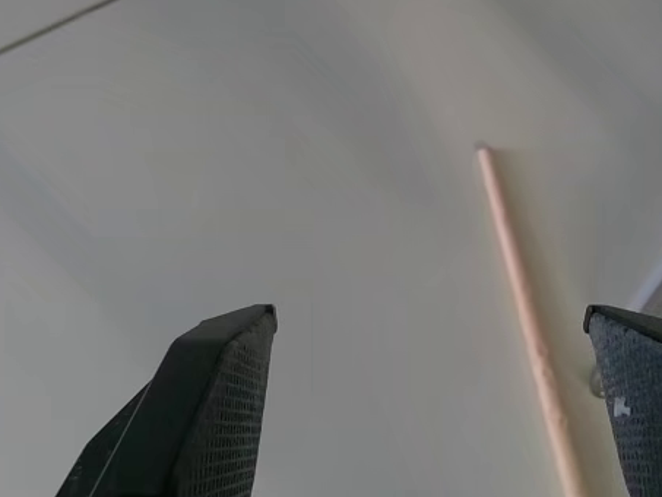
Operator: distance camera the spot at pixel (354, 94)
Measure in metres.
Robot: 0.171 metres.
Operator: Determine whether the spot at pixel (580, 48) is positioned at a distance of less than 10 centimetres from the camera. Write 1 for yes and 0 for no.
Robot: 0
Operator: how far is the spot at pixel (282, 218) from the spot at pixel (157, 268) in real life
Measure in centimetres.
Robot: 3.6 centimetres.
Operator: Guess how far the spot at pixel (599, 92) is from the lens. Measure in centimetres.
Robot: 17.5 centimetres.
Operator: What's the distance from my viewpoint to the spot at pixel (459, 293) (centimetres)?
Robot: 16.4 centimetres.
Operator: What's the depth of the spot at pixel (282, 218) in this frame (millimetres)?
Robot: 163 millimetres.
